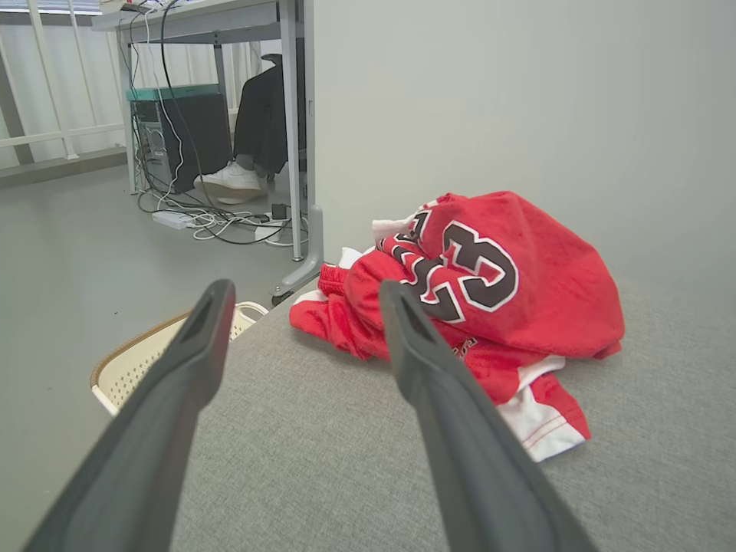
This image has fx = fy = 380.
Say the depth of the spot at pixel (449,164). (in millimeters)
781 mm
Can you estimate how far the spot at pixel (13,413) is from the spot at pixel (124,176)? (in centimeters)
193.1 cm
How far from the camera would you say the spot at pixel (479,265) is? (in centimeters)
25.2 cm
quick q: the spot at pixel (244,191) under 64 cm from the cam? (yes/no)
no
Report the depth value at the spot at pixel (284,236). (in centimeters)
138.8 cm
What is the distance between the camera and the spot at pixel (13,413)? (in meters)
0.671 m
